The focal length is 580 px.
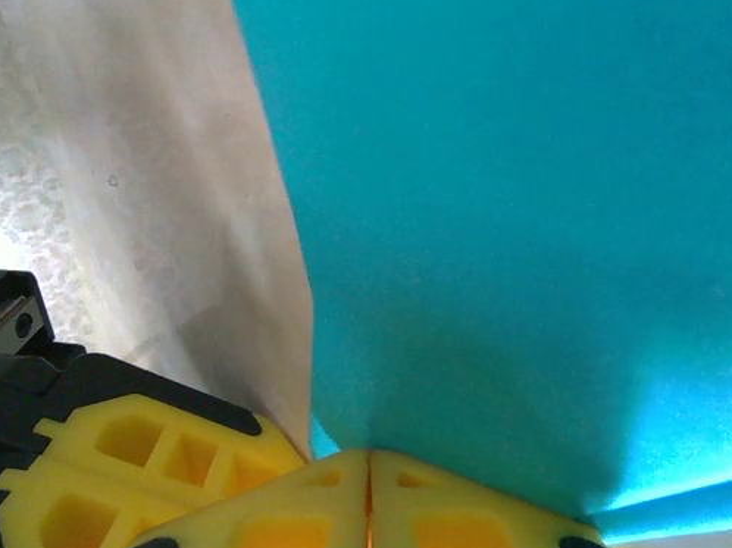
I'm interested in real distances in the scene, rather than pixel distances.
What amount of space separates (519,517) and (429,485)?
13 millimetres

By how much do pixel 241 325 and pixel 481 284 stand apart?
2.71 inches

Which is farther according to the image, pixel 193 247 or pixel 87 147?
pixel 87 147

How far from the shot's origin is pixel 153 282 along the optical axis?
15.8cm

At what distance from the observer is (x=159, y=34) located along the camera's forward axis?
0.111 m

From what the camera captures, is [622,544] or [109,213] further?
[109,213]

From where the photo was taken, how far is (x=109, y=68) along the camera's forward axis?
0.135m

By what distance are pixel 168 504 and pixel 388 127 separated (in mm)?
74

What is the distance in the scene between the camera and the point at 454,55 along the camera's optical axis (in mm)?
60

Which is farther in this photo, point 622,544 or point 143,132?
point 143,132

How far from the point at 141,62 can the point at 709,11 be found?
110 millimetres

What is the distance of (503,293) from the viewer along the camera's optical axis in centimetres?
6.5

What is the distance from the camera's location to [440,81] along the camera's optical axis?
0.062m

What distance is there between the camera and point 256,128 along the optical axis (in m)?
0.095

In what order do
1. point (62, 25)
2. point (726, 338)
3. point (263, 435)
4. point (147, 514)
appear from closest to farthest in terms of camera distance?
point (726, 338), point (147, 514), point (263, 435), point (62, 25)

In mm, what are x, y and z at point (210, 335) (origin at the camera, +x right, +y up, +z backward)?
(-37, -15, -138)

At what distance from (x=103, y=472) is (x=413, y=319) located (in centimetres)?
6.2

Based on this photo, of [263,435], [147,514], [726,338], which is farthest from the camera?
[263,435]

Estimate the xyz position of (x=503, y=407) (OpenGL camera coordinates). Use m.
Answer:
(0.017, -0.016, -0.071)

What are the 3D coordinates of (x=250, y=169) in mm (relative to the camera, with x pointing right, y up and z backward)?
(-20, 18, -100)

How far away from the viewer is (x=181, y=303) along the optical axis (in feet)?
0.479

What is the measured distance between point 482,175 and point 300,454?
0.080 m

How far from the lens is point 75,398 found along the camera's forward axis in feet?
0.359
